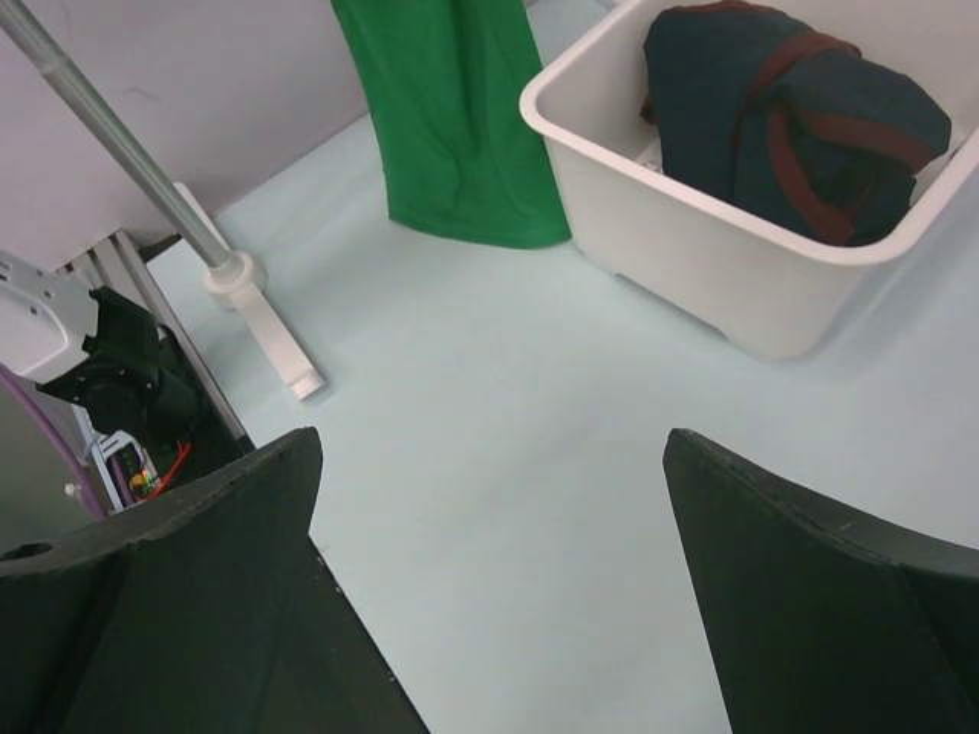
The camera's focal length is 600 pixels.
**Question:** For someone facing the lens head-on, which arm, right or left, could reach the white bin @ (x=773, y=286) without crossing their body?
**Answer:** left

**Question:** Relative to the dark garment @ (x=790, y=129), is steering to the right a move toward or away from it?
**Answer:** toward

